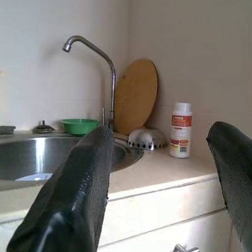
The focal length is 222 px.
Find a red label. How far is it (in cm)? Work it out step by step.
Location: (181, 120)
Edges: (171, 121), (191, 121)
Span in pixels = 191 - 171 = 20 px
True span ≈ 4.7 cm
Depth = focal length · true span / span in pixels = 222 · 4.7 / 20 = 52.2 cm
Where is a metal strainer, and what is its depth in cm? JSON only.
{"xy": [147, 139], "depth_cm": 61.1}
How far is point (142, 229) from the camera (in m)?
0.35
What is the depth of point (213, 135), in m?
0.10
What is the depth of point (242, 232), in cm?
7.2
